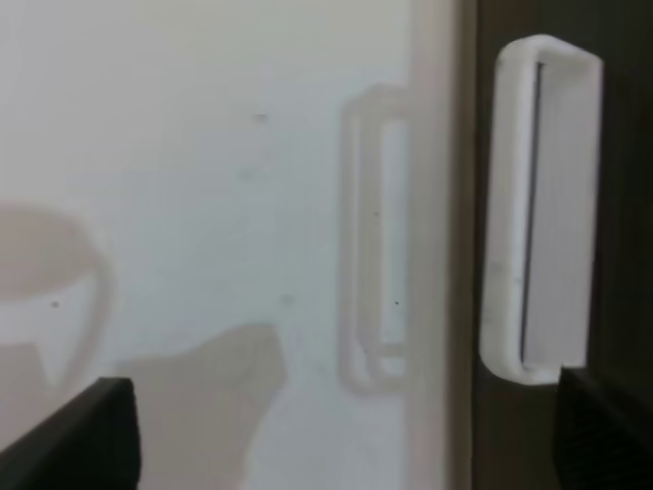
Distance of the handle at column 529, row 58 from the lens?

18.2 centimeters from the camera.

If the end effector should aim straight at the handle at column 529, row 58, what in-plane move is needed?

5.8 centimeters to the right and 5.4 centimeters up, then it's aligned.

